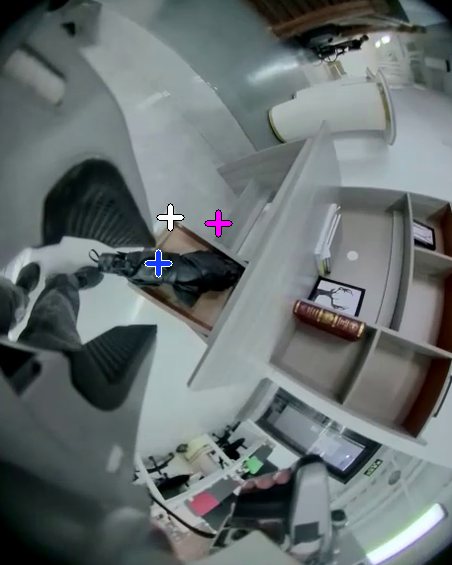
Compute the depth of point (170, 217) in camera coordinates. 340 mm
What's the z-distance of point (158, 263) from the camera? 263 mm
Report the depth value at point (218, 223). 1040 mm
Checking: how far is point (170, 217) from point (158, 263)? 149 mm
